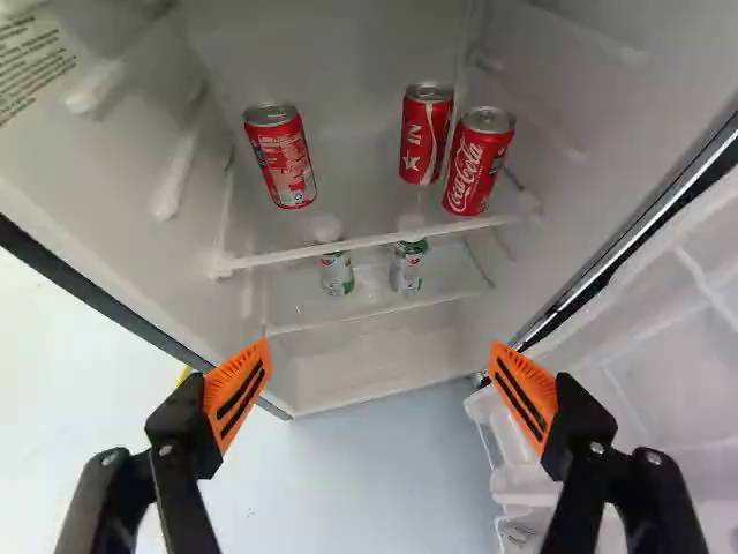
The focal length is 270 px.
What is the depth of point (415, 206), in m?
0.40
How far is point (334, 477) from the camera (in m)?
0.51
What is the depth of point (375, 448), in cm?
53.6
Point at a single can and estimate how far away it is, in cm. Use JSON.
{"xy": [279, 157], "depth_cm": 28.6}
